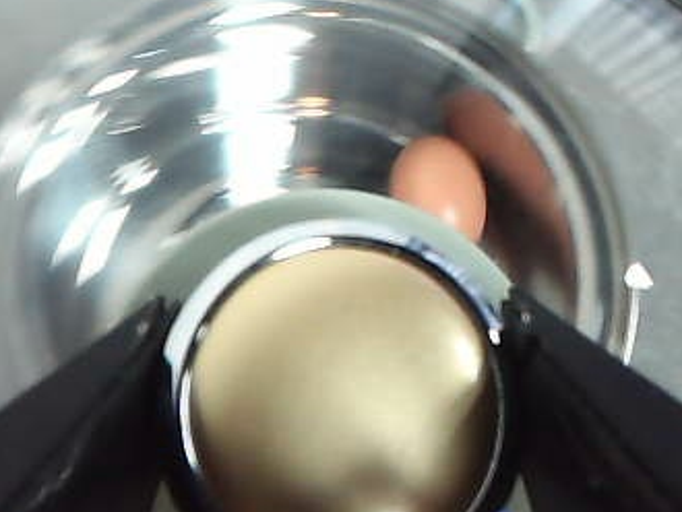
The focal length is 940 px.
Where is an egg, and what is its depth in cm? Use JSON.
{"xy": [435, 174], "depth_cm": 41.1}
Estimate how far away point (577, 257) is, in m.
0.346
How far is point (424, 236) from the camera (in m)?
0.116
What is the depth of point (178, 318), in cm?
11.7
